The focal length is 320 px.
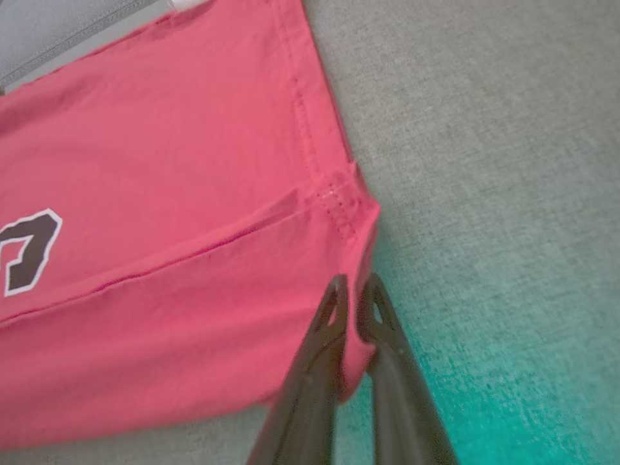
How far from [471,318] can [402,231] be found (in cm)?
3.7

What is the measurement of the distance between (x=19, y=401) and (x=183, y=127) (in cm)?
13.3

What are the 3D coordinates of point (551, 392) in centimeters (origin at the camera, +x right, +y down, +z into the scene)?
(6.8, 4.5, 7.8)

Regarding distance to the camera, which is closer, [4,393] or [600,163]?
[600,163]

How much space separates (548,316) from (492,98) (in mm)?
87

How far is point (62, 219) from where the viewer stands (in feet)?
0.54

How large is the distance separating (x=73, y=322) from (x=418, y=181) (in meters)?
0.15

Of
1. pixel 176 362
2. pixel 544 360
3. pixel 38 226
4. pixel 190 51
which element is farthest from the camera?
pixel 190 51

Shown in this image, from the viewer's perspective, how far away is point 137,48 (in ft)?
0.70

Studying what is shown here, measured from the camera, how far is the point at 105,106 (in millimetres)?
195

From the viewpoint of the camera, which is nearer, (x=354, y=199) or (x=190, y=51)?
(x=354, y=199)

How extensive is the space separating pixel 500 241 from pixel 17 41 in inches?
26.00

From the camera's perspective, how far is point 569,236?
0.09 m

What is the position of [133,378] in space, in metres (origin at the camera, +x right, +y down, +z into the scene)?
(-0.062, 0.052, 0.116)

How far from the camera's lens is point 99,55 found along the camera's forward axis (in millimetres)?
226

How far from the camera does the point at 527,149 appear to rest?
107 mm

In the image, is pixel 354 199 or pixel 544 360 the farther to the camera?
pixel 354 199

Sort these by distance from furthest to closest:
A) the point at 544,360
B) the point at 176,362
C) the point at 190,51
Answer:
1. the point at 190,51
2. the point at 176,362
3. the point at 544,360

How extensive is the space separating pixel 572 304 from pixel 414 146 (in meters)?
0.08

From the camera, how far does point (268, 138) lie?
14.5 centimetres

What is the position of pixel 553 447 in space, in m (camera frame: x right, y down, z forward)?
(0.066, 0.059, 0.073)

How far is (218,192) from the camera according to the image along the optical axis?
0.459ft

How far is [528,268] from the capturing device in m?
0.09
